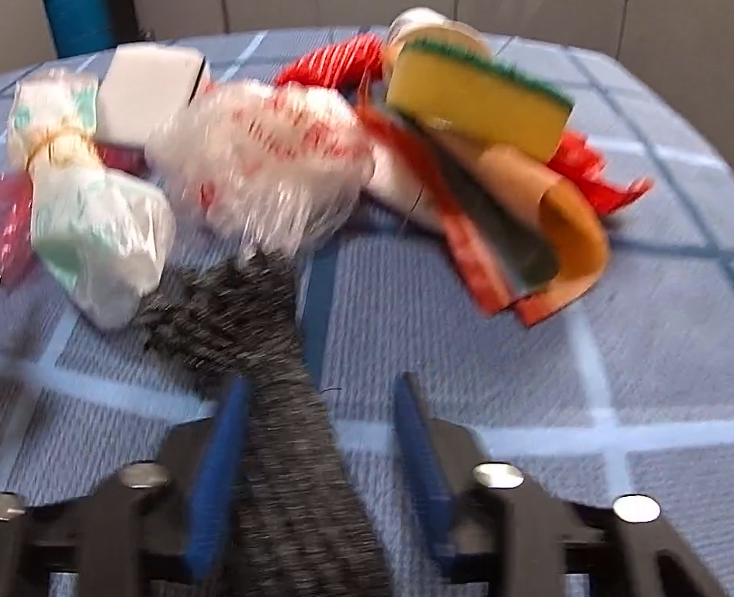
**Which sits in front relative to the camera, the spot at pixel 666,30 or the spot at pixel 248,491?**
The spot at pixel 248,491.

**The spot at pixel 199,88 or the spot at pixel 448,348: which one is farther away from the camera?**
The spot at pixel 199,88.

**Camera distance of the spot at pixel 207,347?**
13.9 centimetres.

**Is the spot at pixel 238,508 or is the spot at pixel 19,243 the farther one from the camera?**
The spot at pixel 19,243.

